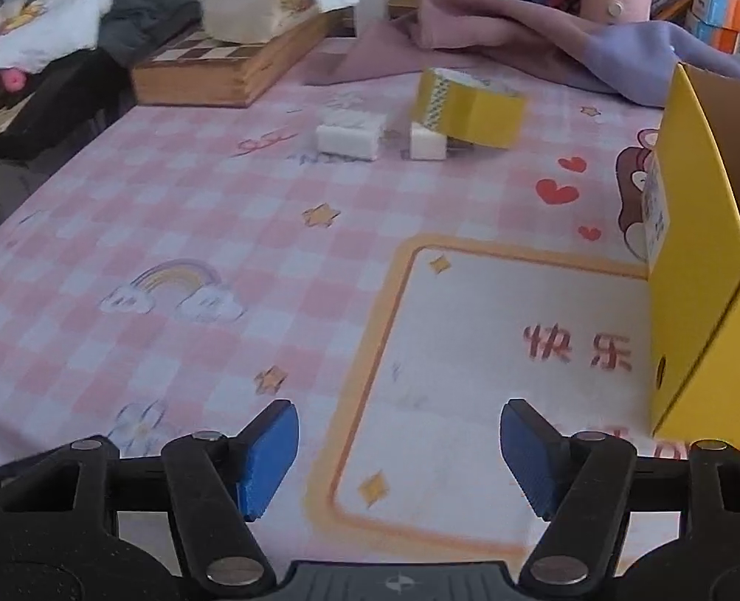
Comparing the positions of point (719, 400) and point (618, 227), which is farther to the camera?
point (618, 227)

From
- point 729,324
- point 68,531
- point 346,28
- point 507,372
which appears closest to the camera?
point 68,531

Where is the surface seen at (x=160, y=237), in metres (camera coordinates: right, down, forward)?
(-0.154, -0.045, 0.385)

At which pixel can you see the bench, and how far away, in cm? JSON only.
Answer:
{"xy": [58, 91], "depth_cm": 57.0}

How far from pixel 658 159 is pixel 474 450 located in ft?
0.772

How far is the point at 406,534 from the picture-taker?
0.230 metres

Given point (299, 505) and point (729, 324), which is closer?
point (729, 324)

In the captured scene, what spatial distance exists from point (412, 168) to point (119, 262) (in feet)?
0.769

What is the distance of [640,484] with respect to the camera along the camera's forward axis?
83 mm

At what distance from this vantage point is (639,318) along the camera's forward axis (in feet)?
1.000

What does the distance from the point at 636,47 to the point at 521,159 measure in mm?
204

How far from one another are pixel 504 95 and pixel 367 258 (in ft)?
0.568

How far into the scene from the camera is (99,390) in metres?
0.292

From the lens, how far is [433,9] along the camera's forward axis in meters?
0.523

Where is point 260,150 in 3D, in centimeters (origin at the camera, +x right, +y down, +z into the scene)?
(-9.6, -12.9, 45.9)

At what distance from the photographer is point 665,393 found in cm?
24.2

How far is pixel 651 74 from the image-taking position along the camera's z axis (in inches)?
18.28

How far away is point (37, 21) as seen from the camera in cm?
59.5
